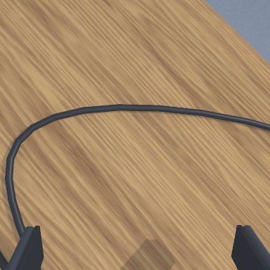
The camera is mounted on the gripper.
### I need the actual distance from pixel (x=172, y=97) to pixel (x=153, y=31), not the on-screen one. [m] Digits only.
0.056

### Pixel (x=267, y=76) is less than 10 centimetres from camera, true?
No

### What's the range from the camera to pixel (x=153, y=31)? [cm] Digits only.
20.8

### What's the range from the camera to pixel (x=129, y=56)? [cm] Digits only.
19.8

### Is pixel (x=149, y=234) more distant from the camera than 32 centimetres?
No

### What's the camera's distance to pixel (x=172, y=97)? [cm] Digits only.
19.6

